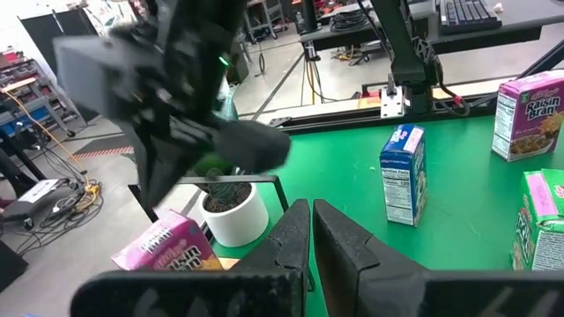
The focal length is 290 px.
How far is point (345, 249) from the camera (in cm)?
6.6
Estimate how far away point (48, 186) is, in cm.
270.1
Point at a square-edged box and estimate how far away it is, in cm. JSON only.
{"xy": [402, 154], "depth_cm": 34.8}
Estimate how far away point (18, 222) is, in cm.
245.8
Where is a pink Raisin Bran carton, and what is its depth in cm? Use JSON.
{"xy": [530, 114], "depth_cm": 41.2}
